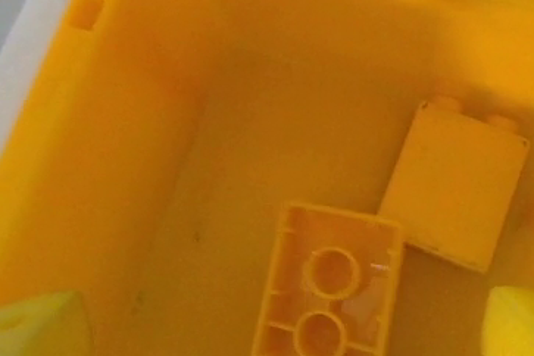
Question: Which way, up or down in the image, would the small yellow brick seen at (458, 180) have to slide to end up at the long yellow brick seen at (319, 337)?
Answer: down

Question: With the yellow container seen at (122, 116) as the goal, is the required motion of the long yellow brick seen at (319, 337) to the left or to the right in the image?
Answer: left

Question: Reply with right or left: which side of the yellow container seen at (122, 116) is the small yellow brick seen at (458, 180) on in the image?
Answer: right

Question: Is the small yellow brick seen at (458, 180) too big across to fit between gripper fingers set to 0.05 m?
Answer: No.

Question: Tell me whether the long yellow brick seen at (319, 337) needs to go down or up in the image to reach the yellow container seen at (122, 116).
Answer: up

